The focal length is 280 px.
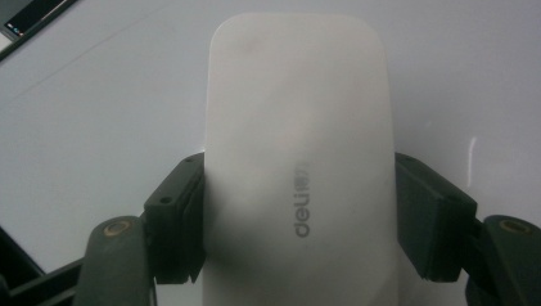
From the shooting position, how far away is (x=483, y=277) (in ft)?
0.206

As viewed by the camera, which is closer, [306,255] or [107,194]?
[306,255]

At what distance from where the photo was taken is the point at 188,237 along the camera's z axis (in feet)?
0.242

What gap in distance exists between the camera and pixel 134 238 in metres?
0.063

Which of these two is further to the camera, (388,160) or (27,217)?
(27,217)

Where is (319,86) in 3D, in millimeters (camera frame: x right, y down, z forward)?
(16, -22, 93)

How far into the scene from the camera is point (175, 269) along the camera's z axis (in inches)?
2.83

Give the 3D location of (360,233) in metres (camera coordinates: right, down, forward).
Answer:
(0.028, 0.025, 0.086)

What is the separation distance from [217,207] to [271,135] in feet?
0.092

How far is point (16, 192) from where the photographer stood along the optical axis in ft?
0.366

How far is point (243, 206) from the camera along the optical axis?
0.086 m

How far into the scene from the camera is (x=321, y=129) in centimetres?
9.0

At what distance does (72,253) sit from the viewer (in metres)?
0.112

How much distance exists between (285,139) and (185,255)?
0.044 m

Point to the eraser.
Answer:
(300, 166)

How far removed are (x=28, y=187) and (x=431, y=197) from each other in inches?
5.70

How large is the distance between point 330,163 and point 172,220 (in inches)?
1.95

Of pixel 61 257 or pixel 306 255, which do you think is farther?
pixel 61 257
